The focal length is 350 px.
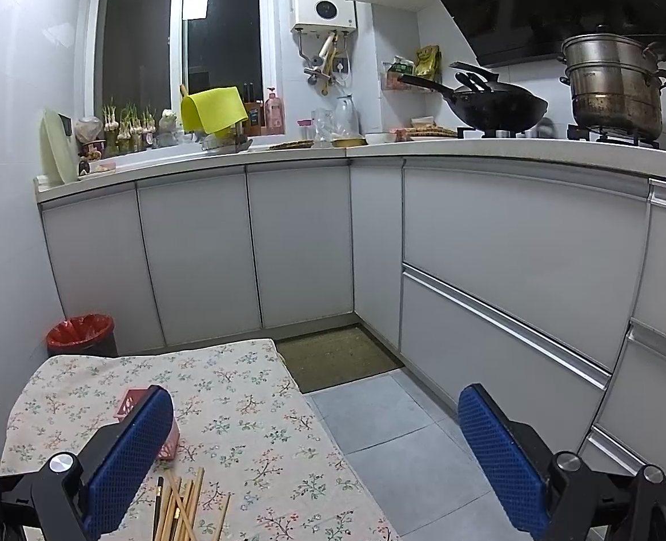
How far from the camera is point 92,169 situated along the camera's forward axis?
1.349 m

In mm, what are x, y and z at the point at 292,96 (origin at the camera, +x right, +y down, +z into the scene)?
(-204, -909, 1677)

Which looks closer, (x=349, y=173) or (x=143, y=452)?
(x=143, y=452)

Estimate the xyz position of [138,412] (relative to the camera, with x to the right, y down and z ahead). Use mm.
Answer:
(-57, 41, 86)

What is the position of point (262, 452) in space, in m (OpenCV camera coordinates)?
(-0.107, 0.279, 0.483)

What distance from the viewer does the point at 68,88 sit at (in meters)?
1.209

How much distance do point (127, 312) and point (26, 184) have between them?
2.029 feet

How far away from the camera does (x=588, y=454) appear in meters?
0.461

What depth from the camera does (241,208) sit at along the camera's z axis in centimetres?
121.7

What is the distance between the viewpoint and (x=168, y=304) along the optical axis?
3.954 ft

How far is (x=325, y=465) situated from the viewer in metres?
0.453

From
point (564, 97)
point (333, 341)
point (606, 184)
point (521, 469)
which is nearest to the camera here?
point (521, 469)

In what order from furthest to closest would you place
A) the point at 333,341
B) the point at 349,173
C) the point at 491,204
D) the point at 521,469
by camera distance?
the point at 333,341 > the point at 349,173 > the point at 491,204 > the point at 521,469

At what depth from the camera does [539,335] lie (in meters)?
0.599

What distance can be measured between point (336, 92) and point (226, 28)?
2.436 feet

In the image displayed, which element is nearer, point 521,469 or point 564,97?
point 521,469

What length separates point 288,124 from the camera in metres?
1.706

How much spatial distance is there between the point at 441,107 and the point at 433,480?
4.990ft

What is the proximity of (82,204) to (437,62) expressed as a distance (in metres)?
1.609

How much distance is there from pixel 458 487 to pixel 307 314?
90.9cm

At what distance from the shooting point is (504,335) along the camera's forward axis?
2.280 ft

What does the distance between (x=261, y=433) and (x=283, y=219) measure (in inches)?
34.89

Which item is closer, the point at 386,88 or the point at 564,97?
the point at 564,97
